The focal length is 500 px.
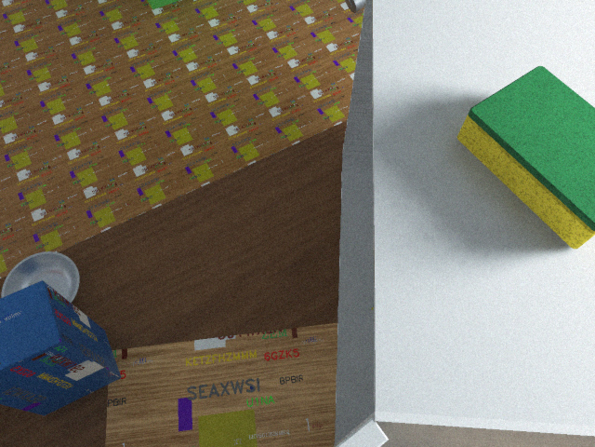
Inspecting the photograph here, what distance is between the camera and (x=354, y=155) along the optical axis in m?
0.726

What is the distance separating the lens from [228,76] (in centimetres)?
190.9

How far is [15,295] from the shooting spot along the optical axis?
17.78 inches

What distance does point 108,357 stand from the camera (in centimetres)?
56.9

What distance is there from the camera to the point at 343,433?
0.557m

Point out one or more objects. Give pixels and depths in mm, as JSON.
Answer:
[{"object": "box", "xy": [49, 351], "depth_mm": 438}]

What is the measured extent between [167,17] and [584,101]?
2.012 m

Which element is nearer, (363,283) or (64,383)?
(64,383)

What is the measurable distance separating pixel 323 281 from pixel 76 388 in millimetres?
311

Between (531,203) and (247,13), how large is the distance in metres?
1.967

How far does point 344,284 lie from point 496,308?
337 millimetres

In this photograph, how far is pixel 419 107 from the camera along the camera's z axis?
379 mm

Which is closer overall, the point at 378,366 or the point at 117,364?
the point at 378,366

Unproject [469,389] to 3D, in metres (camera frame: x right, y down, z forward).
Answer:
(0.098, 0.095, 0.285)

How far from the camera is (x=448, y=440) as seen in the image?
35.0 cm

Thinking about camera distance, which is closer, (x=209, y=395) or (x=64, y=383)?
(x=64, y=383)

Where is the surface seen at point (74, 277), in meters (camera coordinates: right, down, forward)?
(-0.281, 0.069, 0.630)

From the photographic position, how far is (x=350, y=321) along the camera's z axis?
0.615 m
